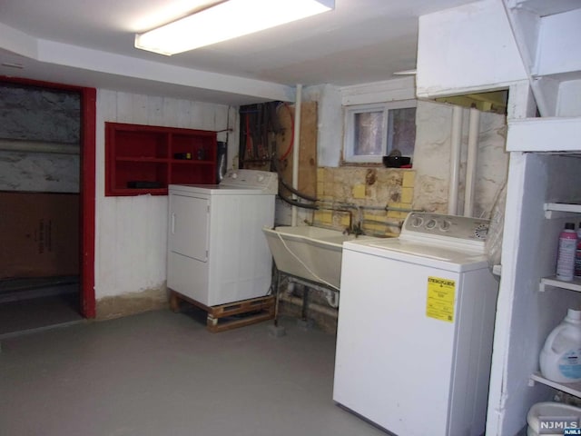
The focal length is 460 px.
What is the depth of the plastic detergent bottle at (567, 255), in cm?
209.8
